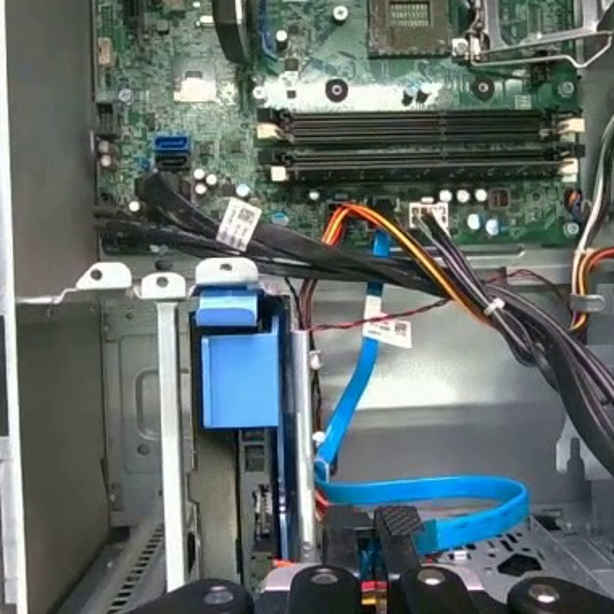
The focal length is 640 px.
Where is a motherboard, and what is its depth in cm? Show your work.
Position in the image: (294, 42)
Opposite edges: (97, 71), (576, 71)
Span in pixels = 576 - 97 = 479 px
Actual span ≈ 24.2 cm
Depth = focal length × actual span / span in pixels = 640 × 24.2 / 479 = 32.3 cm
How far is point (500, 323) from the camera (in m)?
0.266
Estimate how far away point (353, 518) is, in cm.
16.2
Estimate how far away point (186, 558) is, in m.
0.184
